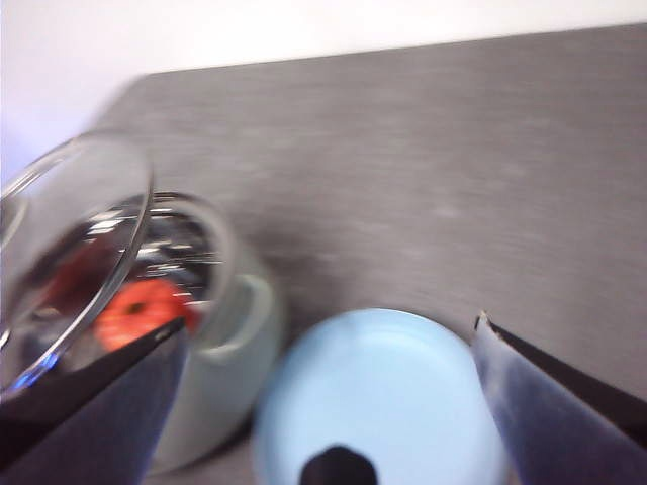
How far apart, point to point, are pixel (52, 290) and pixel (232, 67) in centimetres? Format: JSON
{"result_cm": 59.6}

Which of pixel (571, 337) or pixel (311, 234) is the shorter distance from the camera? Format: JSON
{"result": "pixel (571, 337)"}

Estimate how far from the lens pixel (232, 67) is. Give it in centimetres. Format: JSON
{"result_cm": 88.9}

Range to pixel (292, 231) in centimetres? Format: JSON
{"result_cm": 55.6}

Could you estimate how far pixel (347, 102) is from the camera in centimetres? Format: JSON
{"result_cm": 69.0}

